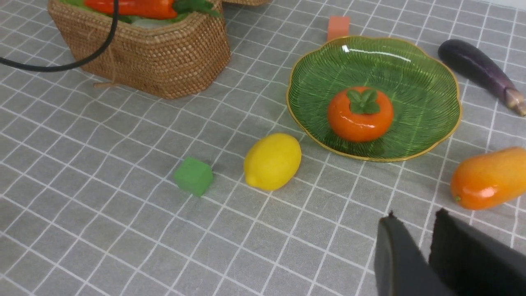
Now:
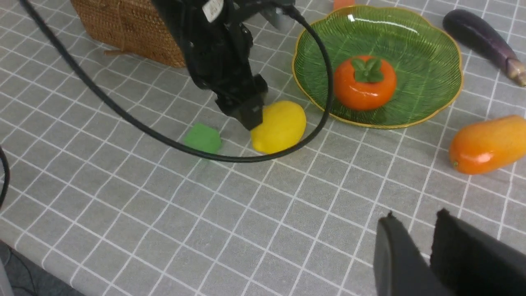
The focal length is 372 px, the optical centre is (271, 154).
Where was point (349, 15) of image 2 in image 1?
[343, 46]
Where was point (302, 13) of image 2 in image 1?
[296, 44]
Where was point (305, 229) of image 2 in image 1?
[302, 271]
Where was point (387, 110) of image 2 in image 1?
[384, 142]
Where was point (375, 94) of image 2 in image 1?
[372, 126]
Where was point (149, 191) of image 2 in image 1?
[137, 230]
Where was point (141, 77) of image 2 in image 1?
[132, 109]
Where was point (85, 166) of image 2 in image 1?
[70, 203]
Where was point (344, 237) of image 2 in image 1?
[344, 279]
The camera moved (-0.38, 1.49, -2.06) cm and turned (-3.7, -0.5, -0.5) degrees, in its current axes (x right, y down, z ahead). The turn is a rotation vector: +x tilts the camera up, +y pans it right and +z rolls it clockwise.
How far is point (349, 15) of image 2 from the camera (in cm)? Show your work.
In image 1: (343, 46)
Lens distortion: small
Without the rotation = (343, 46) rotated by (3.7, 0.5, 0.5) degrees = (349, 20)
Shift in y = 20 - 15 = 5 px, too small to triangulate
Depth ≈ 62.3 cm
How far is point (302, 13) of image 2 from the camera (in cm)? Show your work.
In image 1: (296, 44)
Lens distortion: small
Without the rotation = (296, 44) rotated by (3.7, 0.5, 0.5) degrees = (301, 17)
Shift in y = 17 - 13 = 4 px, too small to triangulate
Depth ≈ 69.2 cm
